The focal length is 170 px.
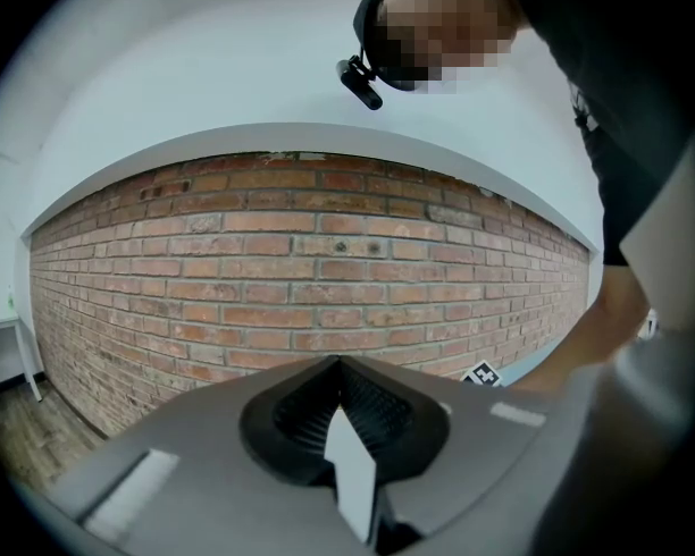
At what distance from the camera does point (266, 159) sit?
36.0cm

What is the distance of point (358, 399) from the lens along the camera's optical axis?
0.281ft

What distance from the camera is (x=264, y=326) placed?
0.38 meters

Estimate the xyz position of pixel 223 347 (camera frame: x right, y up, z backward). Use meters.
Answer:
(-0.311, -0.177, -0.357)

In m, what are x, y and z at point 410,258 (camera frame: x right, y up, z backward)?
(0.166, 0.052, -0.436)

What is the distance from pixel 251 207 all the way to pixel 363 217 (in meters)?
0.28

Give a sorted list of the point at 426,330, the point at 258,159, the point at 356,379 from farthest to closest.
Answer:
the point at 426,330
the point at 258,159
the point at 356,379

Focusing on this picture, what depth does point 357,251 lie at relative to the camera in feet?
1.34

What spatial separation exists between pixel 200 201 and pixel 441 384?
0.56 meters

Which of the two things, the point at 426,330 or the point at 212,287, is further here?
the point at 426,330

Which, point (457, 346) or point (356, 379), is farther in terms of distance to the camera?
point (457, 346)

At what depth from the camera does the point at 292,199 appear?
378 millimetres

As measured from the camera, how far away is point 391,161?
41.7 cm

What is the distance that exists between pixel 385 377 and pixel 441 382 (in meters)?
0.03

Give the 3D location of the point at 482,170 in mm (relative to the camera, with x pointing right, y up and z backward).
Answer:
(363, 286, -347)

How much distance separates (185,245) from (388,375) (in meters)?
0.52

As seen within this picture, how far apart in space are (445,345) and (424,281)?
218 millimetres

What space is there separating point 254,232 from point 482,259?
67.9cm

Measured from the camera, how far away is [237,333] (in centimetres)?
36.4

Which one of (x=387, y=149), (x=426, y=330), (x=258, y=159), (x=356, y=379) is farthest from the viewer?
(x=426, y=330)

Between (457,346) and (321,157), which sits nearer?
(321,157)

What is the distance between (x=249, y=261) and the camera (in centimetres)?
36.6

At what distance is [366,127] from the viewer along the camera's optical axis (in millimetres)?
263
